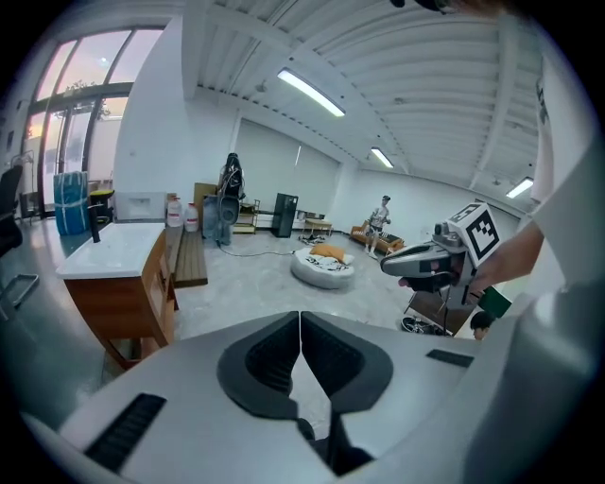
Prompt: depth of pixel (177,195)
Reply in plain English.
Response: Looking through the camera, pixel (177,195) is about 225 centimeters away.

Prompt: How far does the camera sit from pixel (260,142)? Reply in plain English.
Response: Pixel (260,142) has a depth from the camera of 297 centimeters.

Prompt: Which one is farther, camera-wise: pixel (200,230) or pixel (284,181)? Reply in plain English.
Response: Comparing pixel (200,230) with pixel (284,181), the object at greater depth is pixel (284,181).

